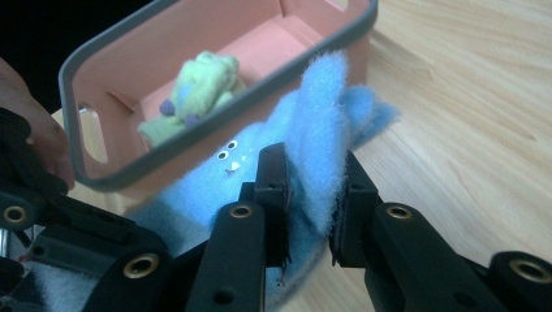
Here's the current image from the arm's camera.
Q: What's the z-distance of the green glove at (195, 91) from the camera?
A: 26.2 cm
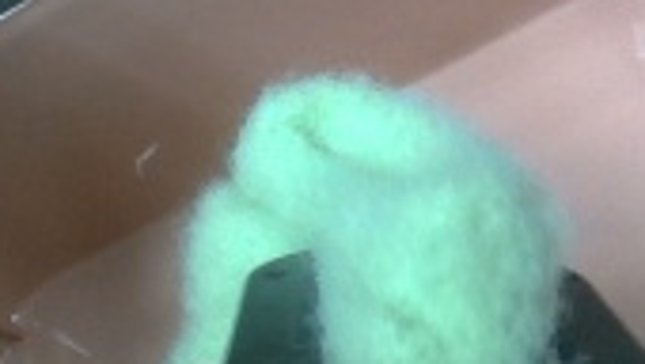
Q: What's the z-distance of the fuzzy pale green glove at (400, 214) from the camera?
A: 8.1 cm
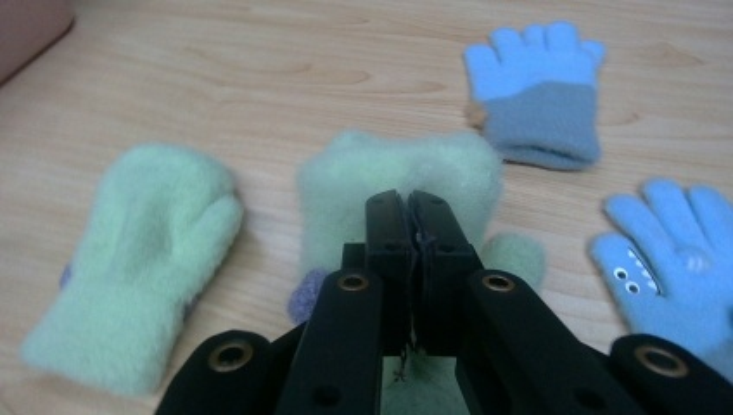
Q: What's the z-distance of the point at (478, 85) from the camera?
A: 23.5 cm
